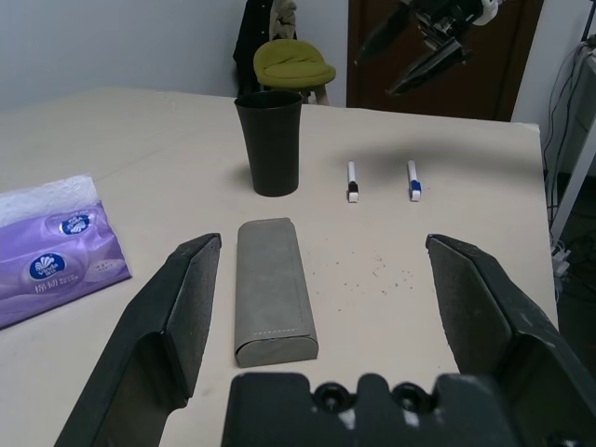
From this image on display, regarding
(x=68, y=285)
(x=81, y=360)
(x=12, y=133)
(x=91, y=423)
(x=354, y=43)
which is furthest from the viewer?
(x=354, y=43)

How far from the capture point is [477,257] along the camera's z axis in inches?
3.81

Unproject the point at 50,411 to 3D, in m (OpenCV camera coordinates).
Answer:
(-0.164, 0.123, 0.239)

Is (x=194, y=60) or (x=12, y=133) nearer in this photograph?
(x=12, y=133)

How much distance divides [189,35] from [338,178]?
1.911 meters

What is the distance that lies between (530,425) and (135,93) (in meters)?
1.167

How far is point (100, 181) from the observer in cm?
53.7

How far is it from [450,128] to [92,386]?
701 mm

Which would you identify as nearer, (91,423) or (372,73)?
(91,423)

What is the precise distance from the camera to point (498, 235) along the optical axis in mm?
376

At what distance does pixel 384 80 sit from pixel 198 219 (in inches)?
83.69

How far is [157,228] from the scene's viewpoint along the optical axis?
1.382 feet

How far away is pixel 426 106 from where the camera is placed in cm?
221.9

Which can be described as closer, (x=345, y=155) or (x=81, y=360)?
(x=81, y=360)

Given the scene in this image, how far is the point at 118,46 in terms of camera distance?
1641mm

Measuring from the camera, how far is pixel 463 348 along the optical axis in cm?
9.5

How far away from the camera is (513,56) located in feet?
6.179

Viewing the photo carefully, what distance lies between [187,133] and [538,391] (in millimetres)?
715

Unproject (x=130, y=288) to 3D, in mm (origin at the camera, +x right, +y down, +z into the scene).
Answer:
(-155, 59, 338)

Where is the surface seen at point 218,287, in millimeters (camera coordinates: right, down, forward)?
(-72, 57, 333)

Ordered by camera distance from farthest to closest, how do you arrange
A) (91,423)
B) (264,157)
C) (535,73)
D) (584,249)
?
(535,73)
(584,249)
(264,157)
(91,423)

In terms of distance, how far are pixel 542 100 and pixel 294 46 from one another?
135.7cm

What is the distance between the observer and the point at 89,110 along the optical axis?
905 mm
